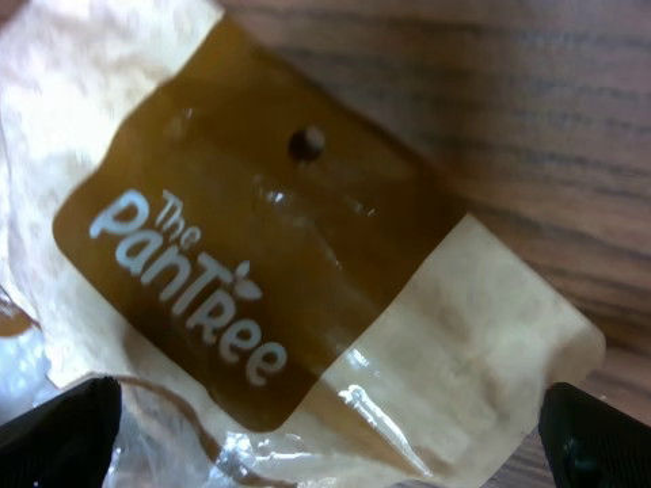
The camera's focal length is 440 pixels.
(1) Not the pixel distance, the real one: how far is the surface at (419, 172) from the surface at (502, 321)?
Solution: Around 40 mm.
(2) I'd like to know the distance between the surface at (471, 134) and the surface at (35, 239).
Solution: Around 111 mm.
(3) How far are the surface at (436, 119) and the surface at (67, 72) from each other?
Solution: Around 89 mm.
